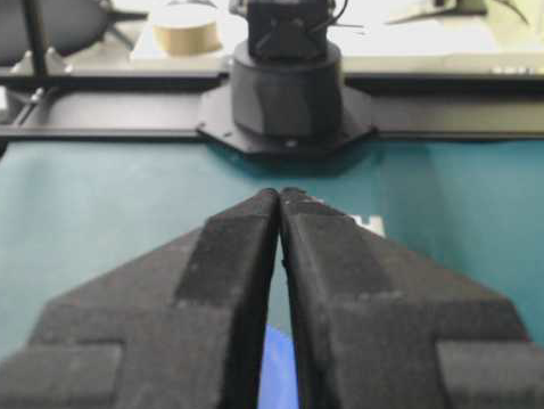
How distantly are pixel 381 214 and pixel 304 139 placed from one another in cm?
11.9

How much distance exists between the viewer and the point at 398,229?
641 millimetres

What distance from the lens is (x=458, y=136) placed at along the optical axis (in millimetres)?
785

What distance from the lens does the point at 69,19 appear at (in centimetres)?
201.8

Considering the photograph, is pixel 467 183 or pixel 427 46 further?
pixel 427 46

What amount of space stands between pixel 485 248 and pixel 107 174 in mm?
364

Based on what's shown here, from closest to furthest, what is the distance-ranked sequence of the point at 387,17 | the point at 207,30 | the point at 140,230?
1. the point at 140,230
2. the point at 207,30
3. the point at 387,17

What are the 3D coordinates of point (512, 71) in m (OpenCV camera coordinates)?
(0.349, -0.193, 1.060)

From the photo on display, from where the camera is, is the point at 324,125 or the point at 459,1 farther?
the point at 459,1

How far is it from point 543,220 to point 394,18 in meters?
0.585

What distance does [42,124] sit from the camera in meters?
0.825

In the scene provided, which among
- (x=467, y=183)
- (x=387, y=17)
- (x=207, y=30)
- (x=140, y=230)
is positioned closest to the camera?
(x=140, y=230)

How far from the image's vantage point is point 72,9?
2087mm

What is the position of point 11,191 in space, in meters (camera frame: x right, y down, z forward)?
(-0.245, -0.012, 0.705)

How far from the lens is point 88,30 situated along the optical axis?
2.031m

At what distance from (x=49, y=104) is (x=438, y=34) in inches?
22.76

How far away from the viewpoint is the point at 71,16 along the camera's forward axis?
204.1cm

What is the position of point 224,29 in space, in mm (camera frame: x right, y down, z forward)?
(-72, -268, 1129)

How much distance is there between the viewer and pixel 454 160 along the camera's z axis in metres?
0.749

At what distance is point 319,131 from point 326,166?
3.6 cm

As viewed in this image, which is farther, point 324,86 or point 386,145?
point 386,145

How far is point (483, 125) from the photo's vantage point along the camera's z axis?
81.0 centimetres

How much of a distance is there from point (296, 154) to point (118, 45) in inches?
93.01
